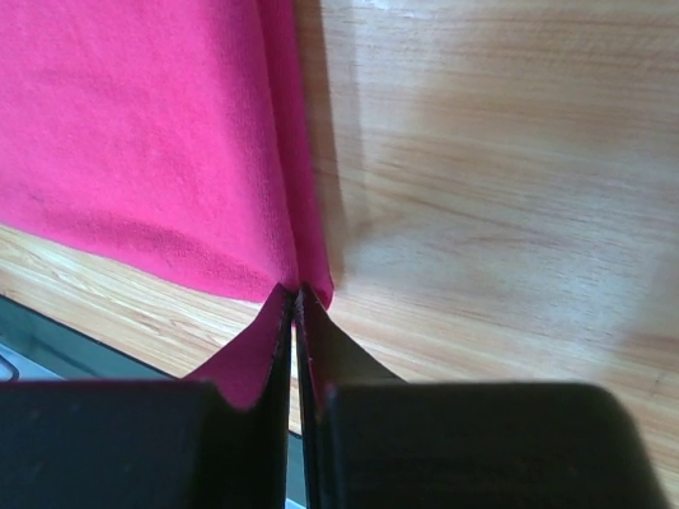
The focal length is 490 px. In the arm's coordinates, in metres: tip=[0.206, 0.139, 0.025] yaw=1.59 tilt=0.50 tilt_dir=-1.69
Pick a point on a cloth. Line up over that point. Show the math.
Cloth: at (98, 80)
Spot straight below the gripper: (313, 267)
Error right in the picture ≈ -0.067 m
Error up in the picture ≈ 0.051 m
Picture right, in the arm's axes = (cos(yaw), sin(yaw)) = (cos(1.59), sin(1.59)) = (-0.019, 1.000)
Picture up, in the arm's axes = (-sin(yaw), cos(yaw)) = (-1.000, -0.019)
Move = error right · picture right + error up · picture up = -0.067 · (-0.019, 1.000) + 0.051 · (-1.000, -0.019) = (-0.050, -0.068) m
New position = tip + move = (0.206, 0.139) + (-0.050, -0.068) = (0.156, 0.071) m
Length of the move = √((-0.050)² + (-0.068)²) = 0.084 m
Lined up before the move (within 0.02 m)? 0.084 ≥ 0.02, so no
